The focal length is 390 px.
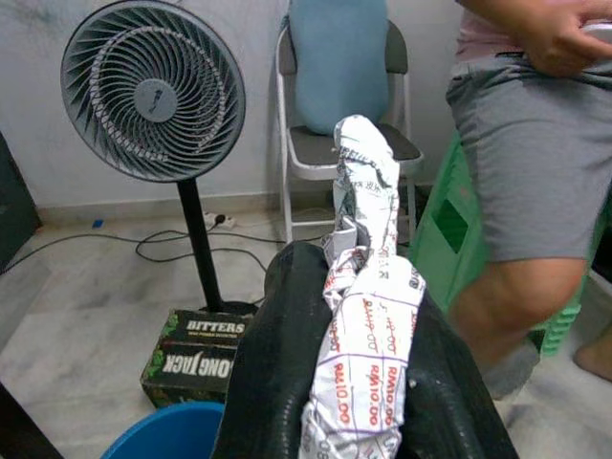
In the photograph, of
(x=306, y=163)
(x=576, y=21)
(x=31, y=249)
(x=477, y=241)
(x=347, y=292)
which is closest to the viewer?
(x=347, y=292)

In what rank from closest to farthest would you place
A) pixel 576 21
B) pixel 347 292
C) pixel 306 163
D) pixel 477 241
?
pixel 347 292, pixel 576 21, pixel 477 241, pixel 306 163

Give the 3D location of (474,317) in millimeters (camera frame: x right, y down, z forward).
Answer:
(262, 143, 604)

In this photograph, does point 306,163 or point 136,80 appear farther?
point 306,163

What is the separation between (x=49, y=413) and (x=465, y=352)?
41.66 inches

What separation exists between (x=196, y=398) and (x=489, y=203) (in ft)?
2.175

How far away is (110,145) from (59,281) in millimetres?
790

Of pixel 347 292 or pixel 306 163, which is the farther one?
pixel 306 163

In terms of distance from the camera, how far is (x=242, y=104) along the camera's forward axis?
1.947 ft

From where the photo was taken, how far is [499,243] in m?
0.580

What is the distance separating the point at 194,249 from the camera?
834 mm

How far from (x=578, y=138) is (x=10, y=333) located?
1.320m

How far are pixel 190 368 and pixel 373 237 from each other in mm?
818

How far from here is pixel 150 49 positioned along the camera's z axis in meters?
0.541

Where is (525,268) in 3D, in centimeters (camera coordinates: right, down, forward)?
(30.6, 5.8, 54.2)

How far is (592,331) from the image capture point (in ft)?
3.389

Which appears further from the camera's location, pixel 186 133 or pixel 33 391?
pixel 33 391

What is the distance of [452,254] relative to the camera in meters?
0.896

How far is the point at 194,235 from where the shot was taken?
819 millimetres

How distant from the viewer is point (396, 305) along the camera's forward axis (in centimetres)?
6.2

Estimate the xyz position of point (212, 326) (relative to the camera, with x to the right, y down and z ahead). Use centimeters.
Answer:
(-20.9, 22.2, 86.0)

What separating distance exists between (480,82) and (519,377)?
670 mm

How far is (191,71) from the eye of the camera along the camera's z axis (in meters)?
0.566
